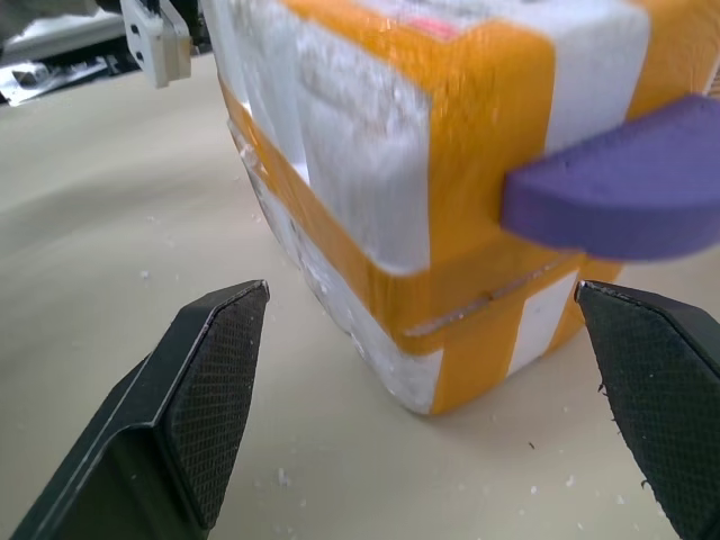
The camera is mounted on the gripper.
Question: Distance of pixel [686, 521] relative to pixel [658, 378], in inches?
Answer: The distance is about 0.8 in.

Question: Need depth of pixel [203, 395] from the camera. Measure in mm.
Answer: It's 68 mm away.

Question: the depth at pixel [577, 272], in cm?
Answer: The camera is 21.6 cm from pixel [577, 272].

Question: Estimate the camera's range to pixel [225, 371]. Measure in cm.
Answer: About 7.7 cm.

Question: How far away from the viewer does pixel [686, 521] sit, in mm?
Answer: Somewhere near 66 mm.

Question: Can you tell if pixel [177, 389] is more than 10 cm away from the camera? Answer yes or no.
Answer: No

